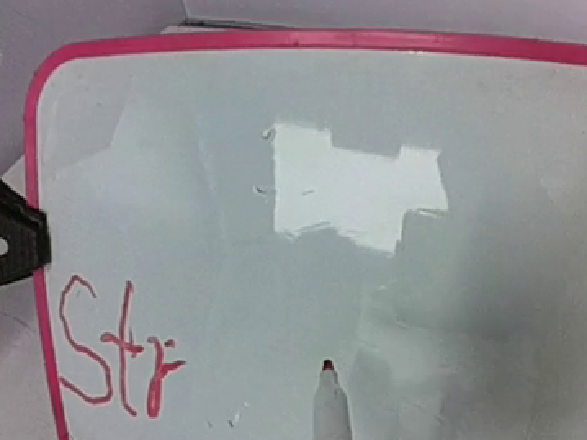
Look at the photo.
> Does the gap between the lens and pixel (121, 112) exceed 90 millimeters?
Yep
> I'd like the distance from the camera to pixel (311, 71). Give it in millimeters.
About 164 millimeters
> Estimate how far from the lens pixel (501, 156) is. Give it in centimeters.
About 15.0 centimeters
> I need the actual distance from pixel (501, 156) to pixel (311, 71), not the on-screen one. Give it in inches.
About 2.4 inches
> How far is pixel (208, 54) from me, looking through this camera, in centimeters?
About 17.3 centimeters
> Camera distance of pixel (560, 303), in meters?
About 0.151 meters
